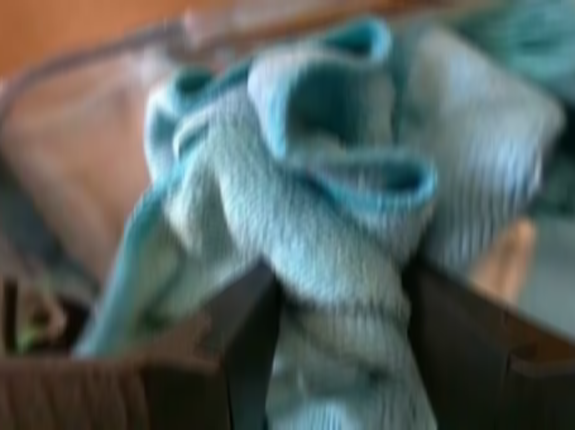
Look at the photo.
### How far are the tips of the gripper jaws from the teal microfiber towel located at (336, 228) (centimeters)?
Approximately 2.4 centimetres.

